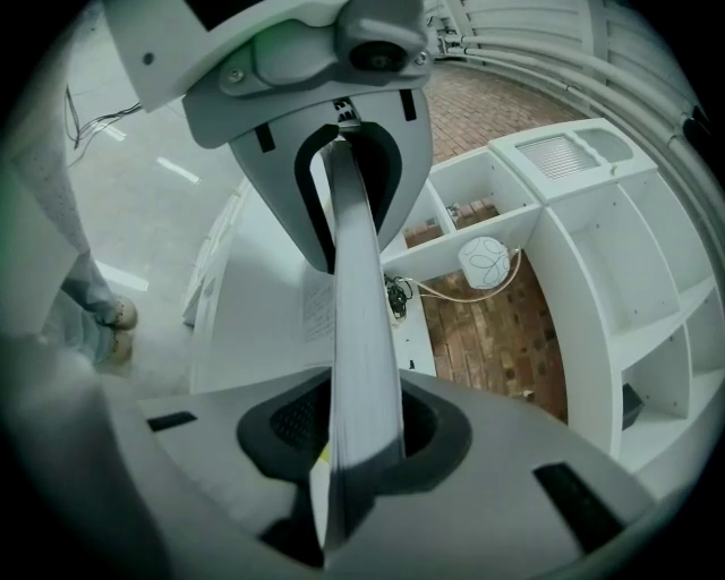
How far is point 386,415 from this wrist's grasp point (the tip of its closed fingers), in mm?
54

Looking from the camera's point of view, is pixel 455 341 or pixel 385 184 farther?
pixel 455 341

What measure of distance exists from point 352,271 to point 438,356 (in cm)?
64.3

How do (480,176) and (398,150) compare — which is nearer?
(398,150)

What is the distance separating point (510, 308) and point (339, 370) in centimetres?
69.1

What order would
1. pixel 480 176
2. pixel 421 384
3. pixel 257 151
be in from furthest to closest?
pixel 480 176, pixel 421 384, pixel 257 151

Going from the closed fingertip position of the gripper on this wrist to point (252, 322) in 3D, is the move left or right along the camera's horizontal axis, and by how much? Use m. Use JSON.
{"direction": "left", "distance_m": 0.109}

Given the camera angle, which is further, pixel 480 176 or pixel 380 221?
pixel 480 176

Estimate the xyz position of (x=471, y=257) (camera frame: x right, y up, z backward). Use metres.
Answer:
(0.260, 0.062, -0.354)

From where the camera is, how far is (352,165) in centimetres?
10.4

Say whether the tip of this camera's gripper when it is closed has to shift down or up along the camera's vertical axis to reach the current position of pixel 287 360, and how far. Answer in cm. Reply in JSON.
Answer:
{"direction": "down", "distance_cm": 3.3}

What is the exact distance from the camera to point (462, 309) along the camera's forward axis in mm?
588

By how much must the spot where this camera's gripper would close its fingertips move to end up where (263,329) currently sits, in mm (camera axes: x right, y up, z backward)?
(-99, 4, -65)

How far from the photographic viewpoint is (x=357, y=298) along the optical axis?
0.275 ft

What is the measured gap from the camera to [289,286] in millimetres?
213

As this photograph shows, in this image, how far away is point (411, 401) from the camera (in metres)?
0.066

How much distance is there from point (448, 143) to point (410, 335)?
123.1cm

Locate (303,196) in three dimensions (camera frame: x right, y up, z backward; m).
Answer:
(-0.028, 0.044, -0.078)

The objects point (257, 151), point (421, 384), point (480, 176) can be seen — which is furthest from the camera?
point (480, 176)

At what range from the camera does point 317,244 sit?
9.9cm

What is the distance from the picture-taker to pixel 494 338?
0.496 metres

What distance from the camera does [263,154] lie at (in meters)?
0.058

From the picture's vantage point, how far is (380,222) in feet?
0.332

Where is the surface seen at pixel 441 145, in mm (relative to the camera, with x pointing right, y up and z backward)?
(548, 933, -901)

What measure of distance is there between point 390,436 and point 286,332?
0.168 m

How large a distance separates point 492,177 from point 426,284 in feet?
1.591

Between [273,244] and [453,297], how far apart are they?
0.640 meters
